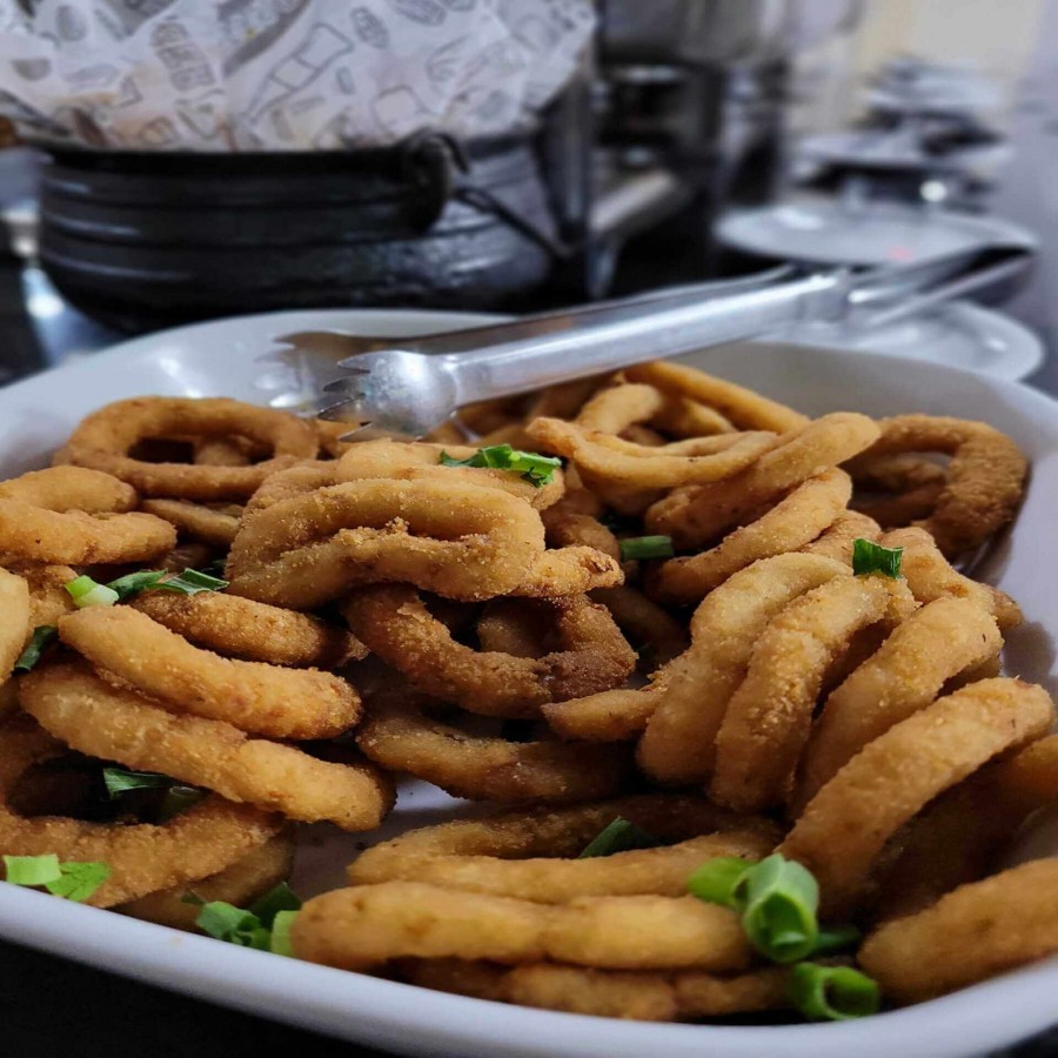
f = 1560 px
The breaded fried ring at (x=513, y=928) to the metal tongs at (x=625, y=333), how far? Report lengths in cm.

19

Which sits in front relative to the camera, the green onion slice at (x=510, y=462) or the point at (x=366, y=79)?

green onion slice at (x=510, y=462)

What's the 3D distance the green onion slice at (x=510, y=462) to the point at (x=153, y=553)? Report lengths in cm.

9

